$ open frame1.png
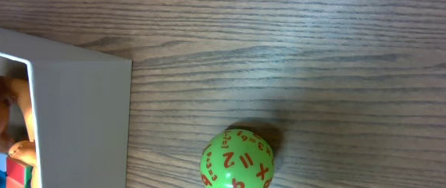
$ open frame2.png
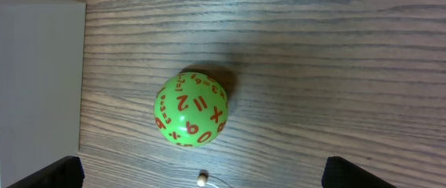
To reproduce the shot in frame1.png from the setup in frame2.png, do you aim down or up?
Up.
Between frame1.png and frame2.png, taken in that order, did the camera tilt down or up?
Down.
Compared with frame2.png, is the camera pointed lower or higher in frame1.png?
Higher.
